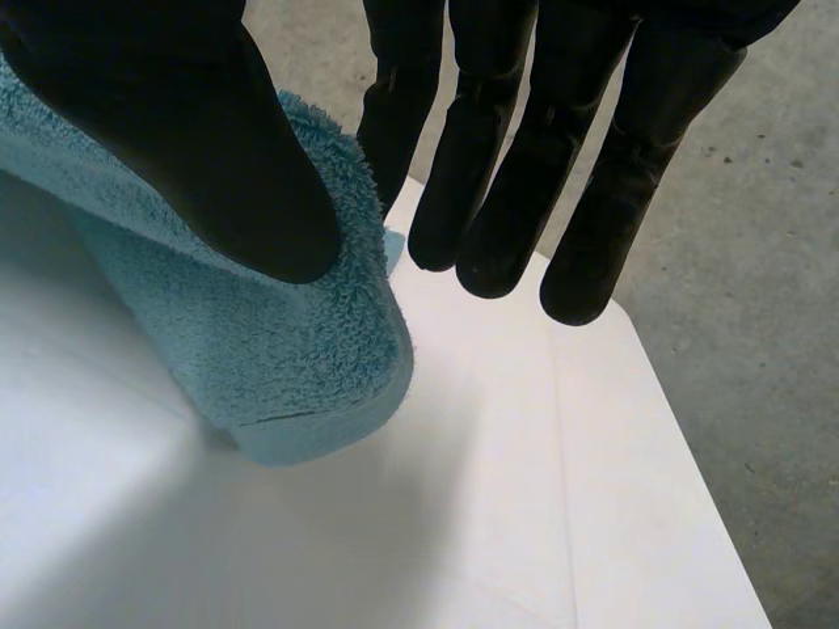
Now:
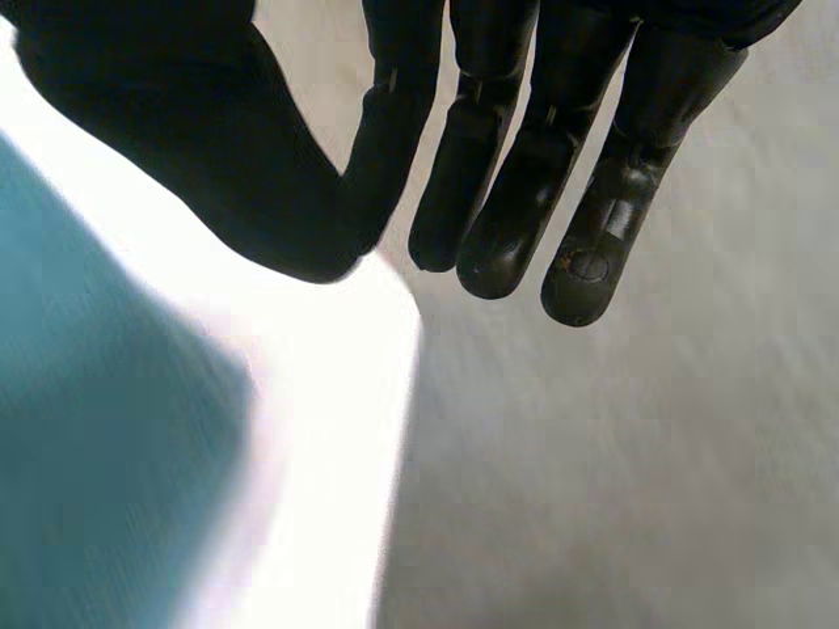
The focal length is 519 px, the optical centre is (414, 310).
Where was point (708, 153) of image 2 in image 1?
out of view
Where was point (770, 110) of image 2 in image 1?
out of view
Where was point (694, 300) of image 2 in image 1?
out of view
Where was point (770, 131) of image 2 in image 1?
out of view
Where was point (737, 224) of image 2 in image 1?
out of view
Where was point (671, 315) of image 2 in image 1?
out of view
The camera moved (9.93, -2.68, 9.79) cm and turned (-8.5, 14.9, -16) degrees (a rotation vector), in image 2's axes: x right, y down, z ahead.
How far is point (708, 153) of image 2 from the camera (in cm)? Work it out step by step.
In image 1: out of view, so can't triangulate
Depth ~ 54.2 cm
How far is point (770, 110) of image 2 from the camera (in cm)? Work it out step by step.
In image 1: out of view, so can't triangulate
Depth ~ 51.8 cm
